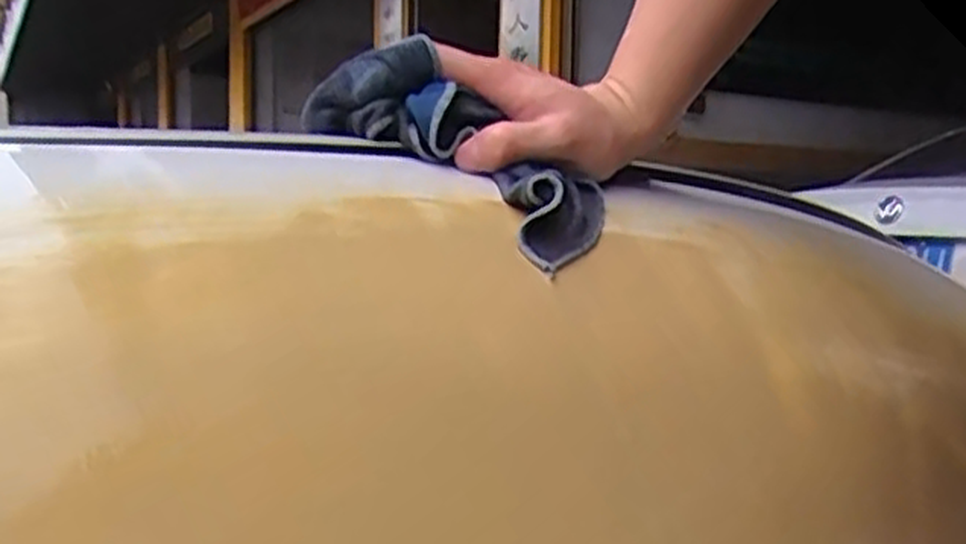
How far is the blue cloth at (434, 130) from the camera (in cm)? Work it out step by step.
Edges: (332, 72), (603, 230)
Real size ≈ 16.1 cm
Apparent size = √((603 - 332)² + (230 - 72)²) = 314 px
Focal length ≈ 880 px
Depth = focal length × real size / apparent size = 880 × 16.1 / 314 = 45.1 cm
